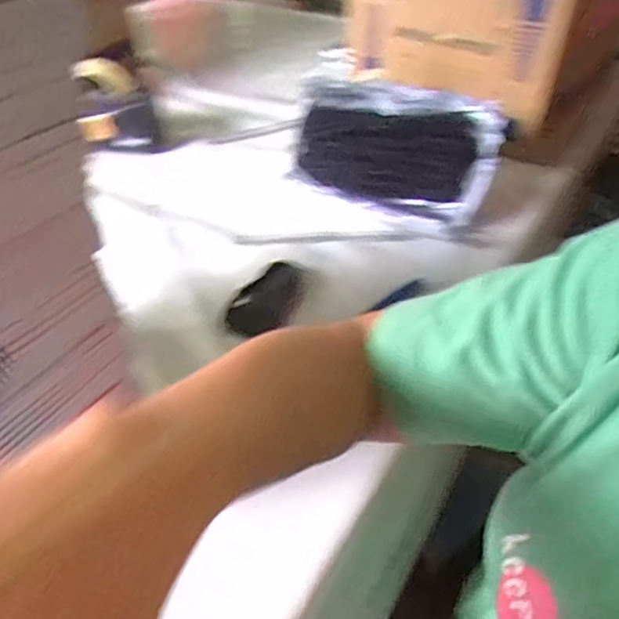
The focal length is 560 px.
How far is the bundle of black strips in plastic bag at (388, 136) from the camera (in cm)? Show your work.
Edge pixels: (303, 99), (495, 174)
True size ≈ 29.1 cm
Size in pixels = √((495 - 303)² + (174 - 99)²) = 206 px
Distance from the camera = focal length · true size / size in pixels = 560 · 29.1 / 206 = 79.1 cm
